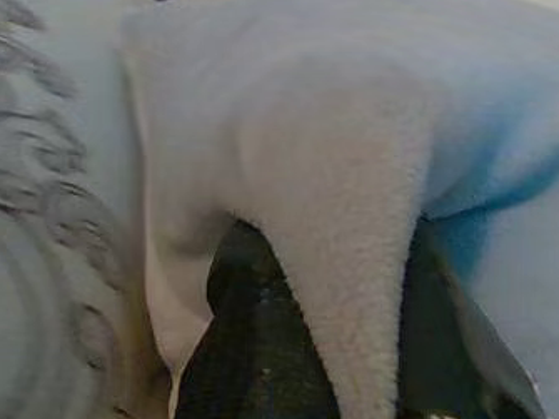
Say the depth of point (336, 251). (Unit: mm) From where the picture was taken, point (336, 251) is about 67mm away.
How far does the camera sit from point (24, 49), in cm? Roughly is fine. The camera sees point (24, 49) at a depth of 22cm.
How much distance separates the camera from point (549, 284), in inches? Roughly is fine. Point (549, 284) appears at a camera distance of 4in.
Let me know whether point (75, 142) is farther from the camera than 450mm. No.
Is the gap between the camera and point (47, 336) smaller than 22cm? Yes.
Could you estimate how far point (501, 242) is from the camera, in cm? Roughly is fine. Point (501, 242) has a depth from the camera of 11cm.
